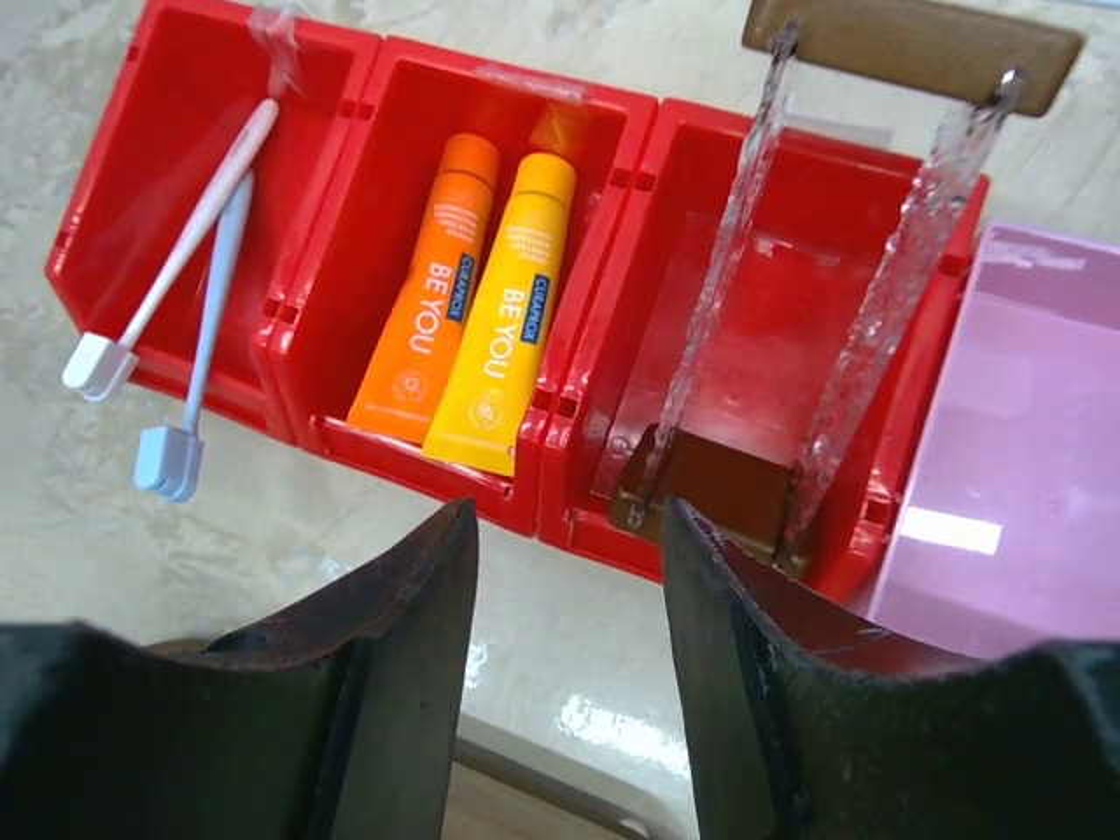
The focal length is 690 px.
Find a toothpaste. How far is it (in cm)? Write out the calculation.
Pixel: (510, 315)
Opposite edges: (465, 467), (550, 152)
Span in the image = √((550 - 465)² + (467 - 152)²) = 326 px
Actual span ≈ 15.0 cm
Distance from the camera = focal length × actual span / span in the image = 690 × 15.0 / 326 = 31.7 cm
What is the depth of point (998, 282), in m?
0.285
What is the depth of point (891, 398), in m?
0.235
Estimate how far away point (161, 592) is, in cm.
36.4
